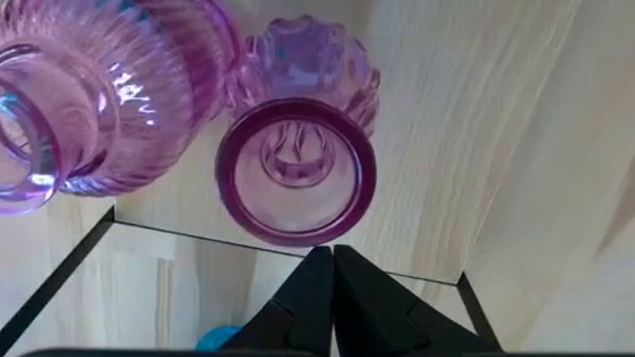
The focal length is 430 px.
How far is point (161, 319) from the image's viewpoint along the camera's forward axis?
31.4cm

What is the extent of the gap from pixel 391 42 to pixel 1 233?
28.7cm

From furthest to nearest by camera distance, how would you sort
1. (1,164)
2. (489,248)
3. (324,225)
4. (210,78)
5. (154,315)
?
(154,315) > (489,248) > (210,78) > (324,225) > (1,164)

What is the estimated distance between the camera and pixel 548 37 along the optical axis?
7.56 inches

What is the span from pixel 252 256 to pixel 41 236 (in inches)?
5.82

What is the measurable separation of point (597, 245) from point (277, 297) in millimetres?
288

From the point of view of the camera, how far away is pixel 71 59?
0.094 m

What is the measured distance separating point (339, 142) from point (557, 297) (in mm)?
279

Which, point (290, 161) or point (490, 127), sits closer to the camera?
point (290, 161)

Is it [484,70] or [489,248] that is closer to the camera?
[484,70]

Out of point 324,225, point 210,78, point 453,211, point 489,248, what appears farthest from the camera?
point 489,248

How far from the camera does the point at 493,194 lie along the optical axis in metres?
0.222

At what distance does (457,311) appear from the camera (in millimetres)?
308

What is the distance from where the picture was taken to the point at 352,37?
0.191 meters

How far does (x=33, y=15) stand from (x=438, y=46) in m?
0.155

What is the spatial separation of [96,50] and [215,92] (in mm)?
50

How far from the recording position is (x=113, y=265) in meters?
0.294

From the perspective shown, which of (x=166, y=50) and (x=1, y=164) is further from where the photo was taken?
(x=166, y=50)

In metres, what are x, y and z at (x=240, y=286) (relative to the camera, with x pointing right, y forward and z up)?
(-0.055, 0.301, -0.077)

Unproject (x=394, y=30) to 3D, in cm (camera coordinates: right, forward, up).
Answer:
(3.3, 19.0, 6.5)

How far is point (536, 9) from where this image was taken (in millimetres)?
187

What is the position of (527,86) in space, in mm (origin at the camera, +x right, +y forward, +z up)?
(96, 201, 42)

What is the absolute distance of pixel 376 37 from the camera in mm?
191
